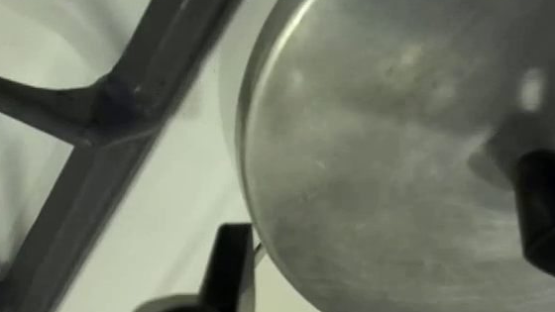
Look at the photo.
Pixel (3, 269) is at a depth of 27 centimeters.
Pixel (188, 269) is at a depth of 25 centimeters.
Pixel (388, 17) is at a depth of 17 centimeters.
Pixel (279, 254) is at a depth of 21 centimeters.
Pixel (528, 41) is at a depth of 17 centimeters.
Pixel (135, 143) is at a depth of 21 centimeters.
